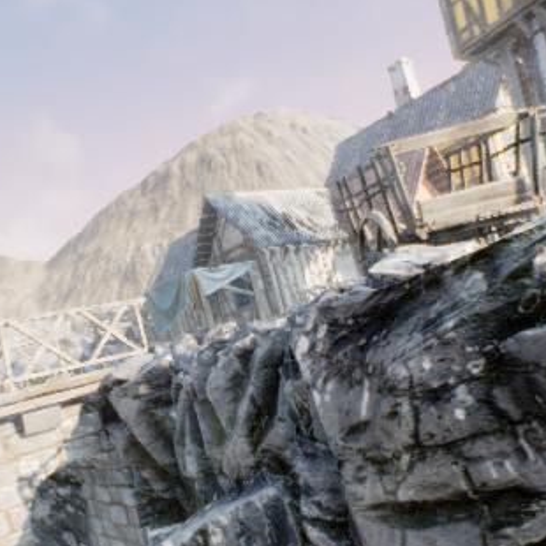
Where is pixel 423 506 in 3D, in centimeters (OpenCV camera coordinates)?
(123, 194, 461)

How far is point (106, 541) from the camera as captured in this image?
10571 mm

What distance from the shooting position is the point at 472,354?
4.52 m

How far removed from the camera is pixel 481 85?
2846cm

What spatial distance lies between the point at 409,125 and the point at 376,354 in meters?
27.9

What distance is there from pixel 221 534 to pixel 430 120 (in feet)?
88.8

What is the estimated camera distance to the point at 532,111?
6650 mm

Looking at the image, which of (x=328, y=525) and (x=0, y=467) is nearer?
(x=328, y=525)

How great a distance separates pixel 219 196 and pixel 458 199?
1863cm

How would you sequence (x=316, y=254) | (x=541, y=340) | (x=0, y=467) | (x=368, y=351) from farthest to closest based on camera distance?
(x=316, y=254), (x=0, y=467), (x=368, y=351), (x=541, y=340)

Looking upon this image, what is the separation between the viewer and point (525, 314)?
14.4 ft

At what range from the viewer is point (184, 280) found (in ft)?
67.4

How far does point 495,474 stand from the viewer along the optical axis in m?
4.34

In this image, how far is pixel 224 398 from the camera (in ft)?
22.3

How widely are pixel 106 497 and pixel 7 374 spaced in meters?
3.52

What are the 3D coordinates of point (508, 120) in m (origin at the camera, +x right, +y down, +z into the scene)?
(2.44, -1.54, 6.74)

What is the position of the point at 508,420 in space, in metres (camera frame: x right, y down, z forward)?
(1.73, 1.13, 4.35)

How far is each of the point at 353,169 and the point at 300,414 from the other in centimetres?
2784

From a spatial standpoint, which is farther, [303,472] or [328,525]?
[303,472]

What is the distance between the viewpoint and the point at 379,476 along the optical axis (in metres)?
4.84

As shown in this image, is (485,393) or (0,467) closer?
(485,393)

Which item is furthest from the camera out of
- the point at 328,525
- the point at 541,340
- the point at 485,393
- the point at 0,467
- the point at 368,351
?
the point at 0,467

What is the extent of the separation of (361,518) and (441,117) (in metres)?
27.2
